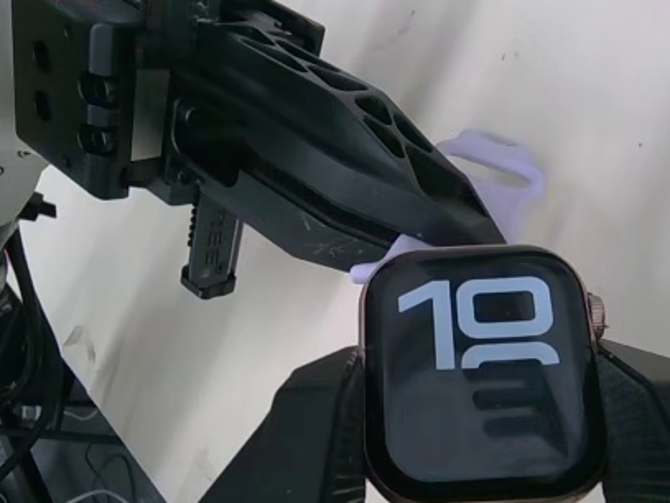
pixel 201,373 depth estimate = 312 millimeters
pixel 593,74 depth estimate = 205 millimeters
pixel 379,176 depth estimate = 112 millimeters
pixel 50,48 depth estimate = 125 millimeters
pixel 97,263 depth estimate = 421 millimeters
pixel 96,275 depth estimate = 419 millimeters
